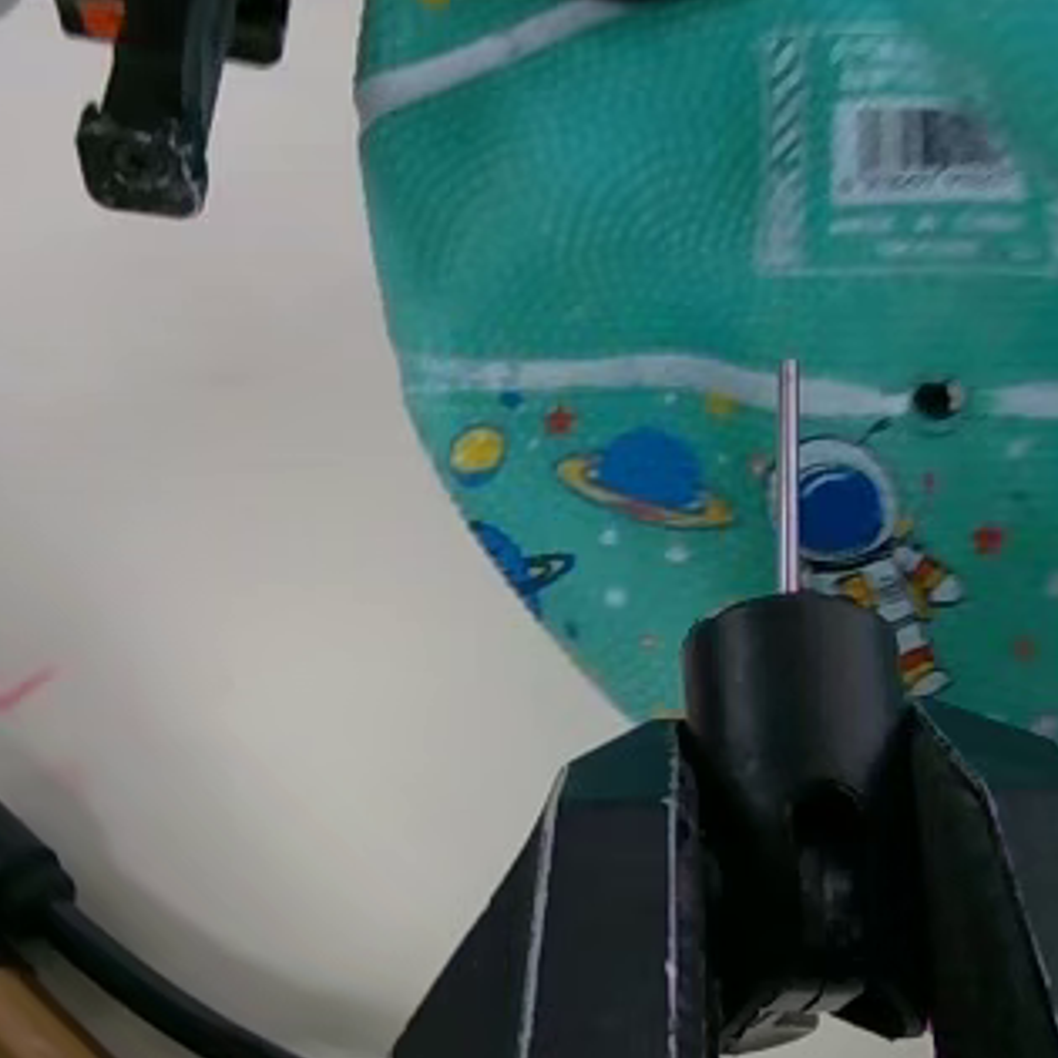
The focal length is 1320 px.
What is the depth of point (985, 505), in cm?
17.0
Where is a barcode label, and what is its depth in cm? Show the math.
Location: (901, 146)
Edges: (833, 152), (1004, 148)
Size in pixels = √((1004 - 833)² + (152 - 148)²) = 171 px
Actual size ≈ 2.1 cm
Distance from the camera = focal length · actual size / size in pixels = 1320 · 2.1 / 171 = 16.2 cm
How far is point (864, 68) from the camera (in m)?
0.157
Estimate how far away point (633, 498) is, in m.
0.183
